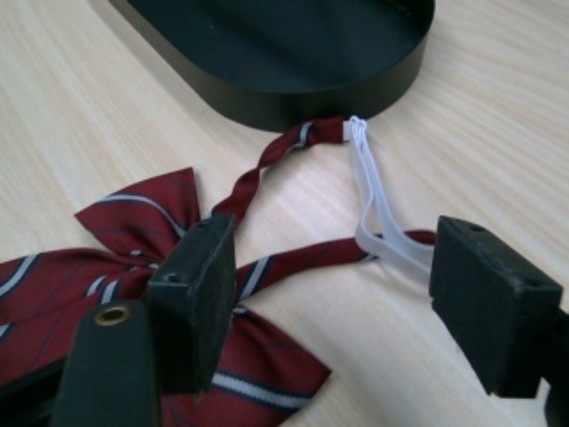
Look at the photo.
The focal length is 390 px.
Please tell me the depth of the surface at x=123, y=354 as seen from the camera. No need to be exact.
0.06 m.

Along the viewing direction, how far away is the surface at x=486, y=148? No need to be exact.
0.20 m.

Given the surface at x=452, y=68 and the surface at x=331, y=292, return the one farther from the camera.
The surface at x=452, y=68.

